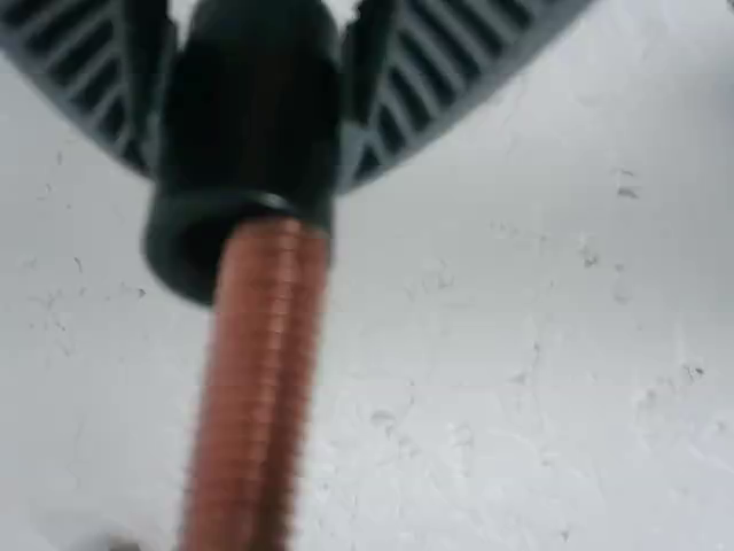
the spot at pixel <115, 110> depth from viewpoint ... 95mm
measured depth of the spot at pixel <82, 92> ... 90mm
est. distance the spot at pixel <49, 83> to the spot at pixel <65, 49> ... 7mm
